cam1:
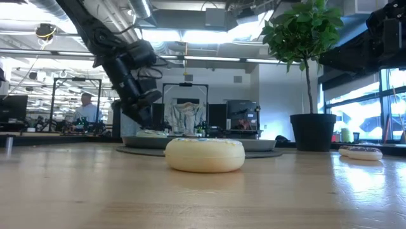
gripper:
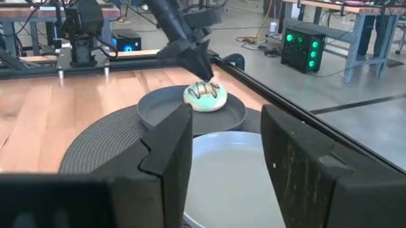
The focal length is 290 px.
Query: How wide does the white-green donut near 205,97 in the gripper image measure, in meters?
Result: 0.082
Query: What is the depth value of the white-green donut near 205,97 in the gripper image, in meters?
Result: 0.524
